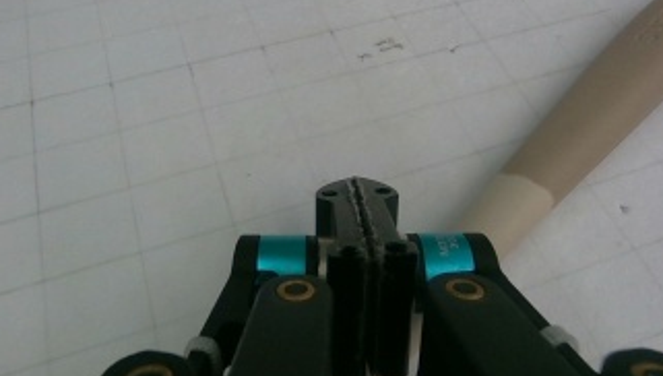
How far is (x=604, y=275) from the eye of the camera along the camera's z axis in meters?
0.114

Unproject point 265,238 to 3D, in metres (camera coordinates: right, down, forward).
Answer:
(-0.012, 0.009, 0.077)

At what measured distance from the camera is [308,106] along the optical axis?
0.443 ft

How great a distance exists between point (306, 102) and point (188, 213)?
1.91 inches

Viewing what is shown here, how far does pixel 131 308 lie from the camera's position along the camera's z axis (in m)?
0.102

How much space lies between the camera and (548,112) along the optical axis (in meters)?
0.139

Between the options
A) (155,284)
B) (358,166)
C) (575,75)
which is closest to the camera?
(155,284)

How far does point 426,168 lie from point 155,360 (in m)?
0.091

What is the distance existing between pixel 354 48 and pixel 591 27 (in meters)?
0.083

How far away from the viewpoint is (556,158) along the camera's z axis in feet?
0.398

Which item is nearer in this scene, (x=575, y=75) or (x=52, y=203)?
(x=52, y=203)

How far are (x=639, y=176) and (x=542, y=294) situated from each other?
0.049m

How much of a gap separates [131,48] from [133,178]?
0.050 metres

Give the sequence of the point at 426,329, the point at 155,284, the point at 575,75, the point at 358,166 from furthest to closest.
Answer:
1. the point at 575,75
2. the point at 358,166
3. the point at 155,284
4. the point at 426,329

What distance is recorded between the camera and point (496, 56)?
0.491ft

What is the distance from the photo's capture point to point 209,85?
0.449 feet

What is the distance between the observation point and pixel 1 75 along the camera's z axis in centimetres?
13.5

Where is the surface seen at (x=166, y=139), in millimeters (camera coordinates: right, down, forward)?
(-47, -14, 126)

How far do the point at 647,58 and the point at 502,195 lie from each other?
0.067m

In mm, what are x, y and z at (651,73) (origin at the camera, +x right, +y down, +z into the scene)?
(90, -32, 133)

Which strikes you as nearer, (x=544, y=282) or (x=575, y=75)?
(x=544, y=282)

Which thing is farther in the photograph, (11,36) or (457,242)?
(11,36)

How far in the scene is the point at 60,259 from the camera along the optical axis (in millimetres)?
107
